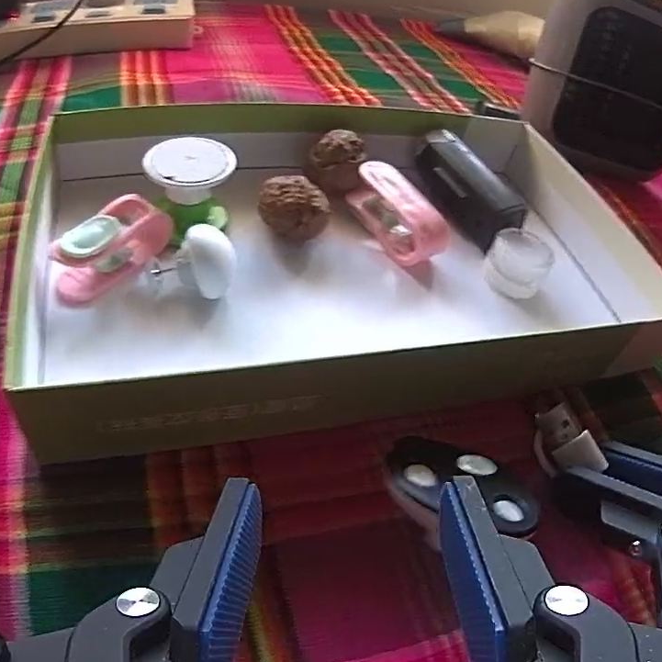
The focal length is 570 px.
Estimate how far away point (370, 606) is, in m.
0.138
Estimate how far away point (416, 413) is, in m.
0.183
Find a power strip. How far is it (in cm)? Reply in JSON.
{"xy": [146, 20], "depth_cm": 32.9}
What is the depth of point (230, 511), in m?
0.103
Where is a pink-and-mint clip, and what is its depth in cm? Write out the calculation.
Position in the image: (411, 231)
Edge pixels: (372, 235), (418, 192)
Apparent span = √((418 − 372)² + (235 − 192)²) = 63 px
Actual span ≈ 2.6 cm
Depth = focal length × actual span ÷ apparent span = 570 × 2.6 ÷ 63 = 23.5 cm
